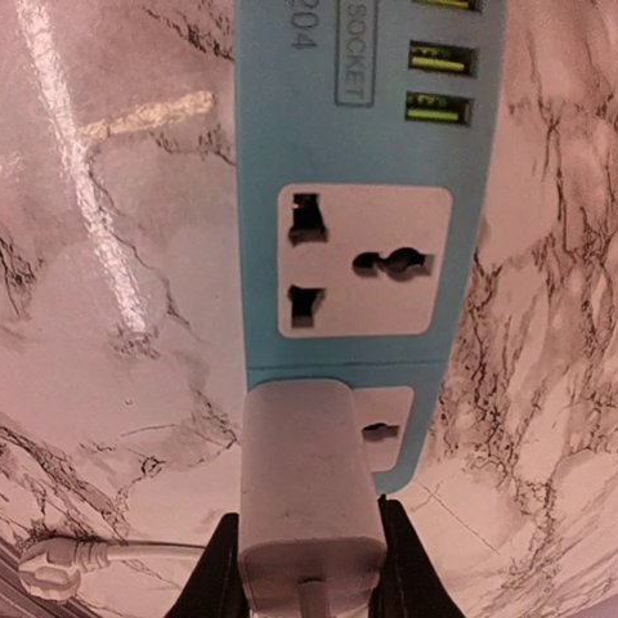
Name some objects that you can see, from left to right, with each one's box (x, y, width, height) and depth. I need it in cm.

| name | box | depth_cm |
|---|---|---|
| white cable | [18, 537, 185, 64] | 17.7 |
| blue power strip | [237, 0, 269, 493] | 6.9 |

